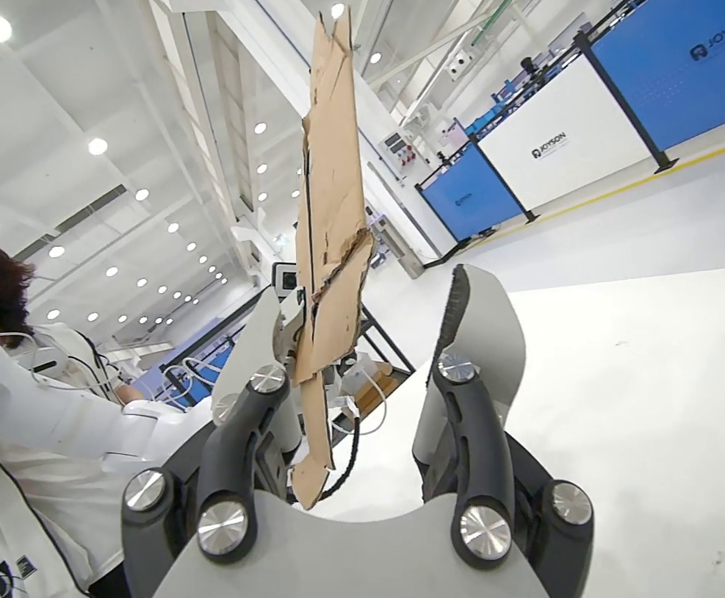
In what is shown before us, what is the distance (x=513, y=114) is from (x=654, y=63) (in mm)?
1190

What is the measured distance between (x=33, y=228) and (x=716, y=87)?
6.47 metres

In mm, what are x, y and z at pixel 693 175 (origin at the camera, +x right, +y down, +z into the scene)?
(2151, -803, 2104)

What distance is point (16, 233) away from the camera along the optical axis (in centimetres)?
388.4

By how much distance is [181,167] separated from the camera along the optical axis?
195.49 inches

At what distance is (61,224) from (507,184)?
5.30 metres

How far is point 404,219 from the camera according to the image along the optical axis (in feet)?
14.37

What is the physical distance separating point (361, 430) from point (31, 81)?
417.7cm

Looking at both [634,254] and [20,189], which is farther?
[20,189]

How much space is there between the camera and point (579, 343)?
0.46 meters

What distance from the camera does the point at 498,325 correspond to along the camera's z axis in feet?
0.34

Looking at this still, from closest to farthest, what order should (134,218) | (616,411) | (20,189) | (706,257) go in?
(616,411) < (706,257) < (20,189) < (134,218)

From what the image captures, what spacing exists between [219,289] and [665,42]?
6.08 metres

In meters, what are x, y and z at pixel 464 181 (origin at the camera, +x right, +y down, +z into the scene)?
(1.117, -1.348, 3.983)

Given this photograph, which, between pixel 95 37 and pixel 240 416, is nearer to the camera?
pixel 240 416

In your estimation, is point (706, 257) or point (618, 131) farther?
point (618, 131)

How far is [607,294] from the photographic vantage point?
501 mm

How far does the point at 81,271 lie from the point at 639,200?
20.986 ft

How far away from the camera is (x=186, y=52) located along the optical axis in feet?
10.82

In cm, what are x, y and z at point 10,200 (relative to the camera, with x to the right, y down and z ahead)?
(-373.0, -102.6, 356.2)

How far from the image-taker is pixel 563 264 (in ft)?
7.81

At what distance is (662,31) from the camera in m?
1.96

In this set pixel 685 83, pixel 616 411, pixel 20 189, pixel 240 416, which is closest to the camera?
pixel 240 416
